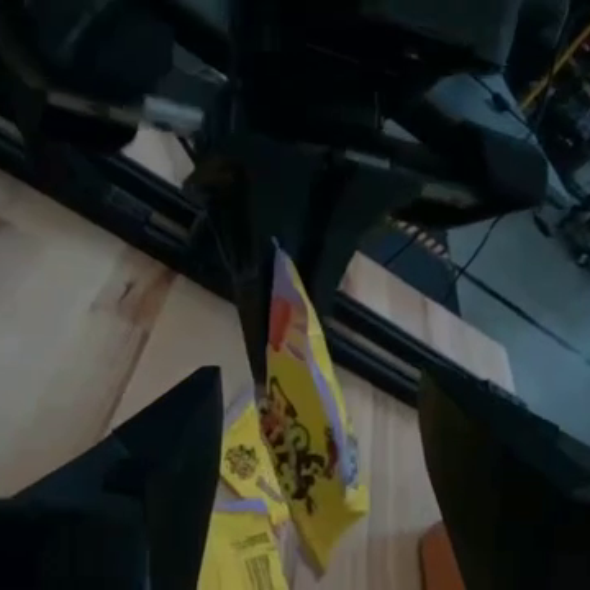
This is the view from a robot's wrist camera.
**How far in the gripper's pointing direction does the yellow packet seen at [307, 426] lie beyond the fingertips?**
Approx. 0.023 metres

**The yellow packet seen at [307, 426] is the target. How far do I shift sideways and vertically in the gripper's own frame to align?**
Right 0.002 metres and down 0.025 metres

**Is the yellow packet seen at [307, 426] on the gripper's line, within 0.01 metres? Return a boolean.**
False

